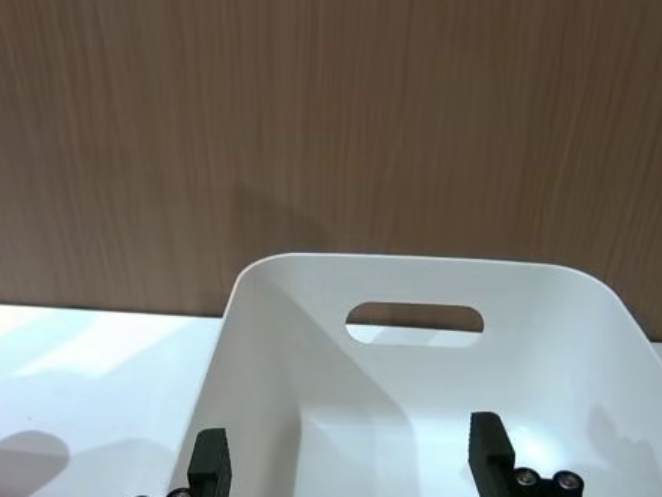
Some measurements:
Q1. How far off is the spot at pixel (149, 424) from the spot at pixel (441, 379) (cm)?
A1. approximately 18.6 centimetres

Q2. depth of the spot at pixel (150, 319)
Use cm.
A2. approximately 46.6 centimetres

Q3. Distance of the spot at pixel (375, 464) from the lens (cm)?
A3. approximately 34.8 centimetres

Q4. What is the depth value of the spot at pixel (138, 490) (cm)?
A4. approximately 32.8 centimetres

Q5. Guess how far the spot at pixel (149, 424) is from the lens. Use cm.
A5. approximately 37.1 centimetres

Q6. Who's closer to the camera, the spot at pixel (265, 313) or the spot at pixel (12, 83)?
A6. the spot at pixel (265, 313)

